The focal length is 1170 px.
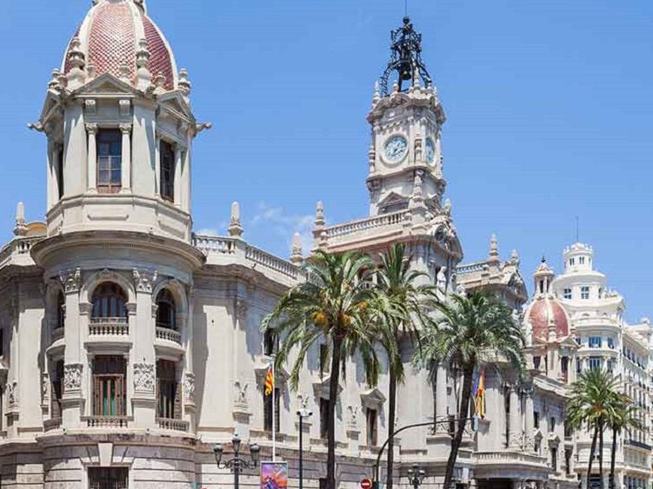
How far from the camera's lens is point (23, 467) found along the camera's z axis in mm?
58751

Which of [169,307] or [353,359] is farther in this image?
[353,359]

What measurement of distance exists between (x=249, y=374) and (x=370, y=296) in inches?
361

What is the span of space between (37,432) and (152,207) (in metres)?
13.0

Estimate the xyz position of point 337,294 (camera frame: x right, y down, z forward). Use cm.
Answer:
(56, 246, 5824)

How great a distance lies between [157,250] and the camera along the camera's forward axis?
56.9 metres

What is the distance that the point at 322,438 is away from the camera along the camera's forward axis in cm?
7168

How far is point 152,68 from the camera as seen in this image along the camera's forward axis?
199 feet

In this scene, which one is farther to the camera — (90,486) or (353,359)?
(353,359)

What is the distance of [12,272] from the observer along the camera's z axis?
60.7 m

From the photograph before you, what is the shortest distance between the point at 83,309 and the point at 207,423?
10.0 metres

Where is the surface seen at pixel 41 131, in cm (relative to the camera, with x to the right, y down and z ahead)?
(-1514, -600, 6136)

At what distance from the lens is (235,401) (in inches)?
2444

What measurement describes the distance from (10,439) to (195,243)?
13.9 meters

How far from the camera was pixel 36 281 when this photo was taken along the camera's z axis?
6040 centimetres

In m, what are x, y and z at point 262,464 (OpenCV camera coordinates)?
(-3.06, 10.43, 55.71)

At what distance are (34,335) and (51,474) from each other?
8.32m

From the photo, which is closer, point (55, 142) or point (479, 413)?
point (55, 142)

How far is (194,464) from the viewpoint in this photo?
58726mm

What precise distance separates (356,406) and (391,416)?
1279 centimetres

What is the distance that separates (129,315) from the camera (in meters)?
55.7
